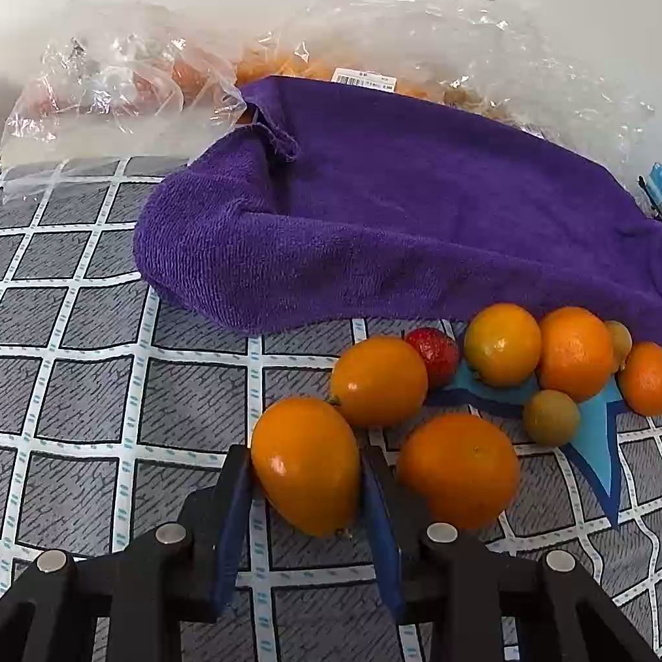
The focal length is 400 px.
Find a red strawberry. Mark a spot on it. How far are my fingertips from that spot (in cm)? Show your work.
Where the fingertips would meet: at (304, 459), depth ≈ 13.1 cm
Red strawberry: at (436, 354), depth ≈ 14.0 cm
Ahead = object depth − fingertip depth = 14.0 − 13.1 = 0.9 cm
Right of the fingertips ≈ 4.8 cm
Down from the fingertips ≈ -3.5 cm
Total distance = √(ahead² + right² + down²) = √(0.9² + 4.8² + (-3.5)²) = 6.0 cm
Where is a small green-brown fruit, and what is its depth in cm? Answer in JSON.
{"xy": [551, 418], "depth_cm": 13.2}
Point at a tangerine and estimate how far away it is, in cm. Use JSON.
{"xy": [649, 379], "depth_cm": 14.5}
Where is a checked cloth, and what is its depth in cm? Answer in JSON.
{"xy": [4, 398], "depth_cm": 12.2}
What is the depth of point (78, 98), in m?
0.207
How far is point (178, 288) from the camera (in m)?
0.137
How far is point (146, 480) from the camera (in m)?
0.114
